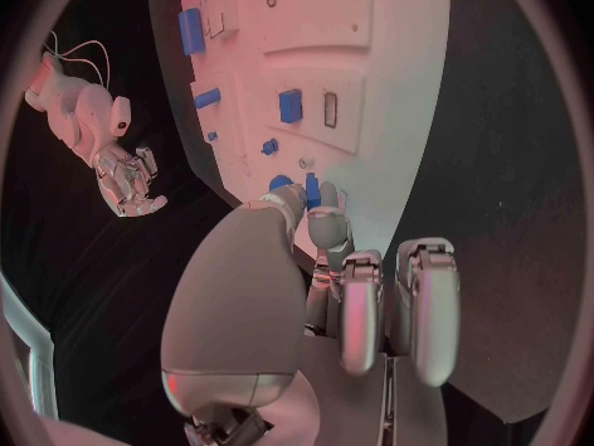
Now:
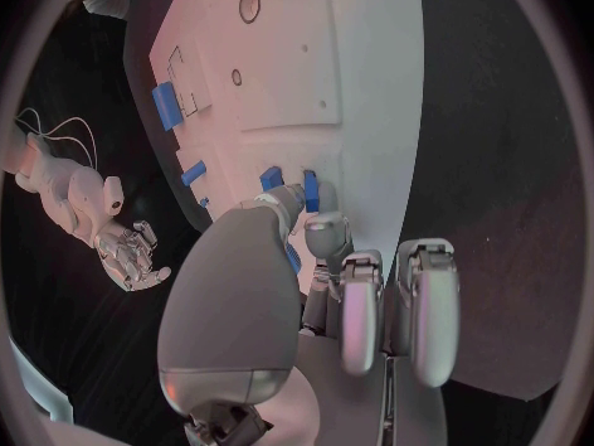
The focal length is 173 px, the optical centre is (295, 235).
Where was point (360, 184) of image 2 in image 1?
[382, 115]
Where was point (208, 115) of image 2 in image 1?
[232, 40]
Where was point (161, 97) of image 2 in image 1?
[187, 20]
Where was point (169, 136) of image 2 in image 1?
[186, 65]
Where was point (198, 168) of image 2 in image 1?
[212, 94]
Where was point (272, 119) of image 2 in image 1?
[301, 39]
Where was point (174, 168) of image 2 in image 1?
[184, 102]
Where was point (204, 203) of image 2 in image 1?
[211, 137]
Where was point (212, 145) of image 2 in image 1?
[231, 72]
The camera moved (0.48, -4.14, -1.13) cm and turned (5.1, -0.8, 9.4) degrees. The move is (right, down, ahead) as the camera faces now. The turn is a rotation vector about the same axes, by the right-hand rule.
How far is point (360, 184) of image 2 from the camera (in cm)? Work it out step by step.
In image 1: (382, 115)
Lens distortion: too large to triangulate
Estimated depth ≈ 12.8 cm
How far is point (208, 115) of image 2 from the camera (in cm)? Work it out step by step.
In image 1: (232, 40)
Lens distortion: too large to triangulate
Estimated depth ≈ 17.7 cm
